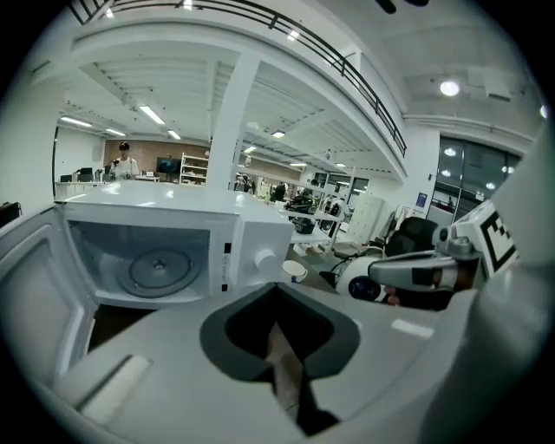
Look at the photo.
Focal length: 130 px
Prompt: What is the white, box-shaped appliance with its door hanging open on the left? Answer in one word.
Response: Microwave

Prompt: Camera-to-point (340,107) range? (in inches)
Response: 51.2

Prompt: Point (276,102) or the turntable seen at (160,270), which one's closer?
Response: turntable seen at (160,270)

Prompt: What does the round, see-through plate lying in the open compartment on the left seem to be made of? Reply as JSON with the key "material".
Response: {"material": "glass"}

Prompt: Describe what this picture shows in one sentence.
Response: A fisheye view from a gripper shows an open, empty white microwave in a large, bright workspace with a railed upper level, shelves and a person in the background.

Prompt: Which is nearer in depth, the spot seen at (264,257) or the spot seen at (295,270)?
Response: spot seen at (264,257)

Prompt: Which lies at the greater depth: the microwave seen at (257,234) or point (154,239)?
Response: point (154,239)

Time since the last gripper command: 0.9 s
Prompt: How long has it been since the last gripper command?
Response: It has been 0.9 s since the last gripper command.

